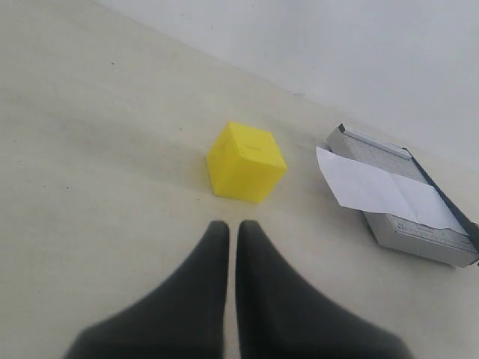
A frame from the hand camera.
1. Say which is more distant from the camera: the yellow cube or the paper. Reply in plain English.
Checking the yellow cube against the paper, the farther from the camera turns out to be the paper.
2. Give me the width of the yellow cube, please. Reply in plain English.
The width across the yellow cube works out to 0.089 metres.
